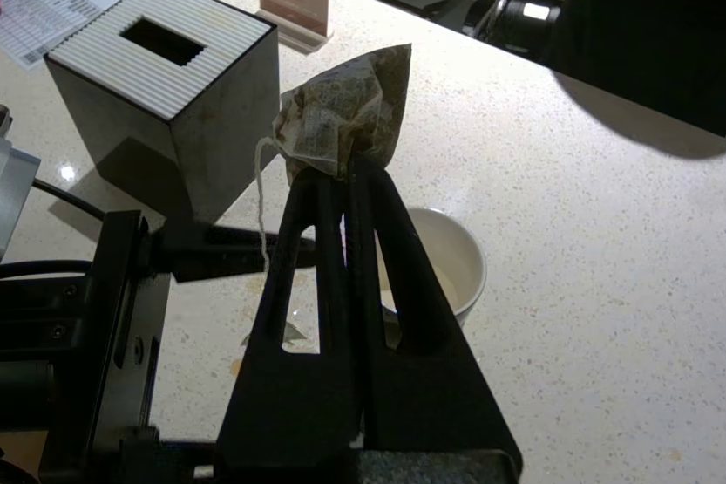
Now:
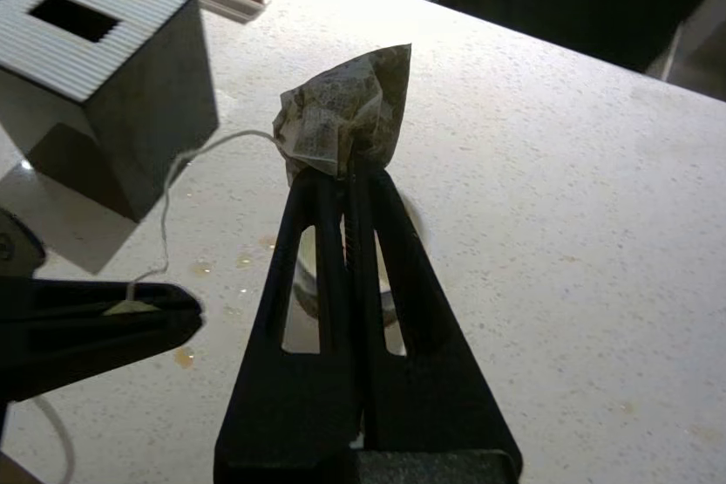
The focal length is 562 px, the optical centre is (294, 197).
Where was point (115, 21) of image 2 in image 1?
[200, 47]
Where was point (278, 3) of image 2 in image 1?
[340, 36]
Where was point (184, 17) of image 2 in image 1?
[263, 46]
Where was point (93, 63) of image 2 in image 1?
[180, 84]
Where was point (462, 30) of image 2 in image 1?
[518, 73]
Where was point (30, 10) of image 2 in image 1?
[121, 32]
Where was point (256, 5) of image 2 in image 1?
[319, 38]
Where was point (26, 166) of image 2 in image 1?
[96, 175]
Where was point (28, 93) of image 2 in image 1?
[116, 108]
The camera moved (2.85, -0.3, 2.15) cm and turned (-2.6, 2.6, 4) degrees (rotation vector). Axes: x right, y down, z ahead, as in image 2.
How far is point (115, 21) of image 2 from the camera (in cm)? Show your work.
In image 1: (200, 47)
Lens distortion: small
With the camera's turn undone = (200, 47) rotated by (2.6, -2.6, -4) degrees = (161, 26)
Disparity in x = 161 − 115 = 46 px
Pixels from centre = 161 − 294 = -133 px
Depth = (focal length × move right − pixels from centre × move ahead) ÷ disparity = (562 × 2.85 − (-133) × 2.15) ÷ 46 = (1601.7 − (-285.95)) ÷ 46 = 1887.65 ÷ 46 = 41.0 cm
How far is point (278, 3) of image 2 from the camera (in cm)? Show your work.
In image 1: (340, 36)
Lens distortion: small
With the camera's turn undone = (340, 36) rotated by (2.6, -2.6, -4) degrees = (303, 6)
Disparity in x = 303 − 278 = 25 px
Pixels from centre = 303 − 294 = 9 px
Depth = (focal length × move right − pixels from centre × move ahead) ÷ disparity = (562 × 2.85 − 9 × 2.15) ÷ 25 = (1601.7 − 19.35) ÷ 25 = 1582.35 ÷ 25 = 63.3 cm
